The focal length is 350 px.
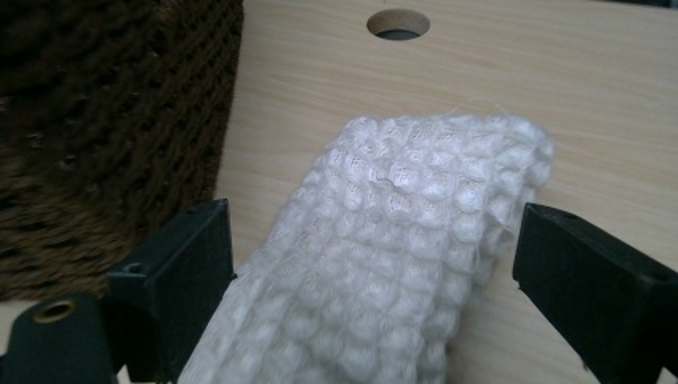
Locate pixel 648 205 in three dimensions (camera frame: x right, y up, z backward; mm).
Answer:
(146, -6, -162)

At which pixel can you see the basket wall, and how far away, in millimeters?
[103, 136], 113 millimeters

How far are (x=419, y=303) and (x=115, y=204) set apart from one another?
106 mm

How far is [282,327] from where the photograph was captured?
4.38 inches

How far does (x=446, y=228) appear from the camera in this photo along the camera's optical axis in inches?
4.75

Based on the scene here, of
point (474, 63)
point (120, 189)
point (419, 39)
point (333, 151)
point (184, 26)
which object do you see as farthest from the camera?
point (419, 39)

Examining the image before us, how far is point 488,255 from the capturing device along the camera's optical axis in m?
0.123

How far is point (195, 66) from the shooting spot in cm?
18.2

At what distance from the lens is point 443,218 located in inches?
4.82

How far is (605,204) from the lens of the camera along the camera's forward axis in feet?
0.539

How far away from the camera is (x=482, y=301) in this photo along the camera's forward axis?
0.464 ft

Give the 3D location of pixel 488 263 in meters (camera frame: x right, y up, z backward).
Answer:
(0.054, -0.025, -0.123)

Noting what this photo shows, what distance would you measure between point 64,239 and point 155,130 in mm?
51

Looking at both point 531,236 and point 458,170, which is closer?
point 531,236

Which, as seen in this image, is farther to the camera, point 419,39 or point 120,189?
point 419,39

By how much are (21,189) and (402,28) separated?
0.906ft

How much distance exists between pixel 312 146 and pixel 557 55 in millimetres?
180

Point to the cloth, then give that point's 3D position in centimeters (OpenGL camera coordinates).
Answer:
(400, 256), at (2.2, -2.2, -12.0)

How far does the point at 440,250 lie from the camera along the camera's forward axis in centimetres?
11.7
